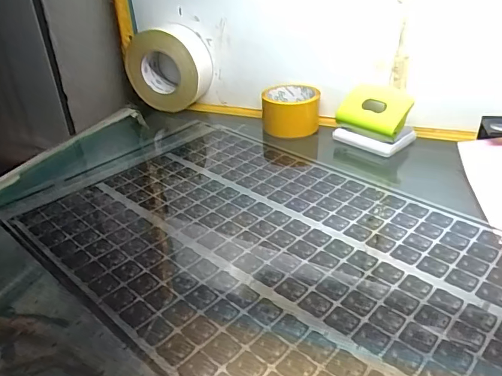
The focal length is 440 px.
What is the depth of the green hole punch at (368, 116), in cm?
63.6
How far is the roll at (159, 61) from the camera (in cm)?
76.2
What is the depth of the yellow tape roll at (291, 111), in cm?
71.3
